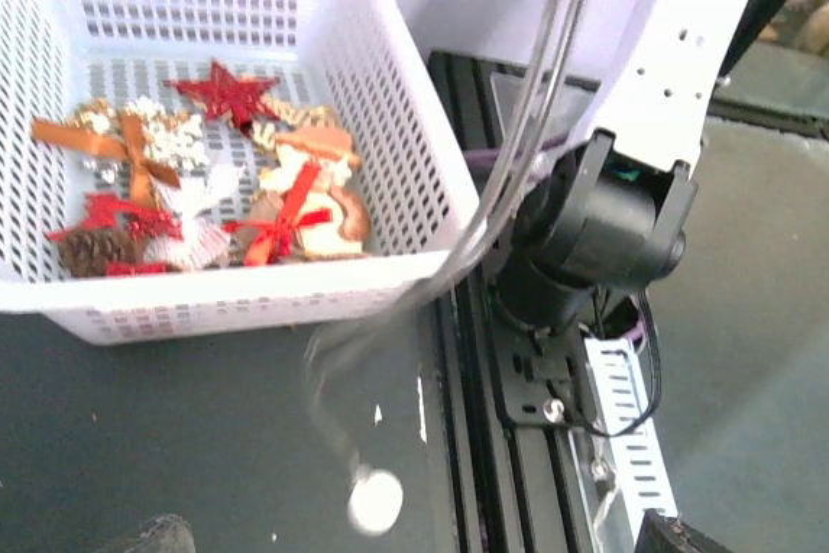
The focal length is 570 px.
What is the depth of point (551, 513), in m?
0.362
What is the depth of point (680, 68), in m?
0.297
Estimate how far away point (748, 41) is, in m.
0.567
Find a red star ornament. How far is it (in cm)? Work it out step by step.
Pixel: (226, 94)
Edges: (173, 81), (269, 108)
Apparent span = sqrt((269 - 173)**2 + (108 - 81)**2) = 100 px
True span ~ 7.8 cm
Distance from the camera = focal length * true span / apparent span = 570 * 7.8 / 100 = 44.5 cm
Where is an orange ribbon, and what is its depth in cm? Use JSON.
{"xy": [74, 138], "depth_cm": 36.0}
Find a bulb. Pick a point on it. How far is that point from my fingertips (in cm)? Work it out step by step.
Where the fingertips would meet: at (420, 547), depth ~ 9.6 cm
Bulb: at (376, 498), depth ~ 33.7 cm
Forward = object depth - fingertip depth = 33.7 - 9.6 = 24.1 cm
Right of the fingertips ~ -2.4 cm
Down from the fingertips ~ 5.4 cm
Straight-line distance = sqrt(forward**2 + right**2 + down**2) = sqrt(24.1**2 + (-2.4)**2 + 5.4**2) = 24.8 cm
